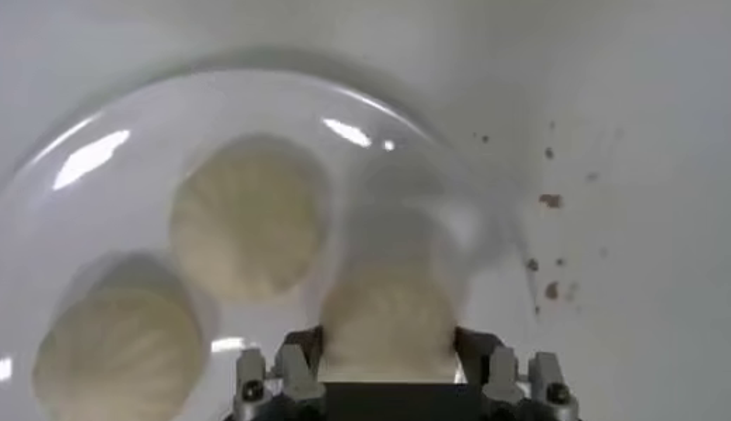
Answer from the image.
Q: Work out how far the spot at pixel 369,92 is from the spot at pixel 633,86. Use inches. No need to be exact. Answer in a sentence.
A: A straight line from the spot at pixel 369,92 to the spot at pixel 633,86 would be 7 inches long.
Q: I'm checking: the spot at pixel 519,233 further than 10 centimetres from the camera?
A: Yes.
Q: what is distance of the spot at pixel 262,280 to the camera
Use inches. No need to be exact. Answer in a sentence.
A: The spot at pixel 262,280 lies at roughly 11 inches from the camera.
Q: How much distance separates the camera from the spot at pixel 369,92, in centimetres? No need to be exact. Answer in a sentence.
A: Along the camera's viewing axis, the spot at pixel 369,92 is 31 centimetres out.
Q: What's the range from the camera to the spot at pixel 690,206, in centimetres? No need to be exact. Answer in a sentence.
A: Measured from the camera, the spot at pixel 690,206 is 33 centimetres away.
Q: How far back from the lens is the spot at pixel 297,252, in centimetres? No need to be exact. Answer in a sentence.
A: The spot at pixel 297,252 appears at a camera distance of 28 centimetres.
